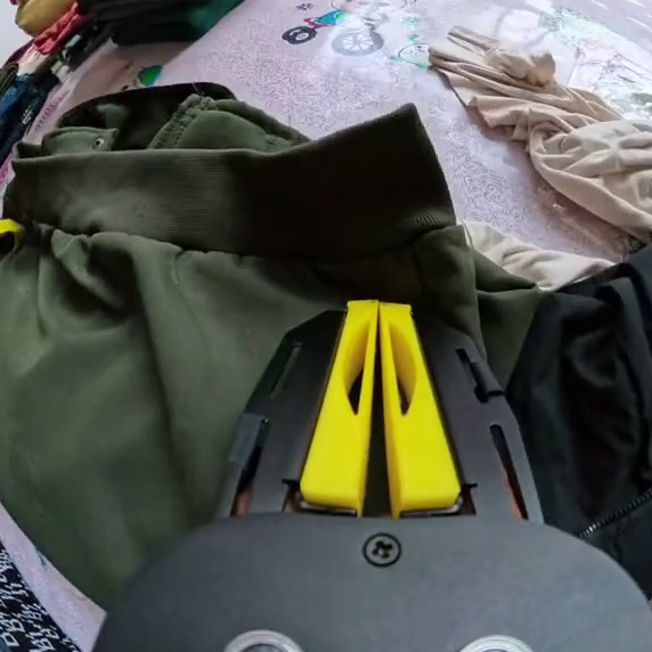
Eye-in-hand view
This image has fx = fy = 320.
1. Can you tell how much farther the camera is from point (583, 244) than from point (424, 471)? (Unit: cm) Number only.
11.6
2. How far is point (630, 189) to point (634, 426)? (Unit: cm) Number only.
17.7
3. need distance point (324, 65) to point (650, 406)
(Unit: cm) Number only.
40.5
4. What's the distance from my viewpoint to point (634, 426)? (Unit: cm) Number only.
11.4
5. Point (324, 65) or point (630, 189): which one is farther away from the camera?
point (324, 65)
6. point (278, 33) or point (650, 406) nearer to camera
point (650, 406)
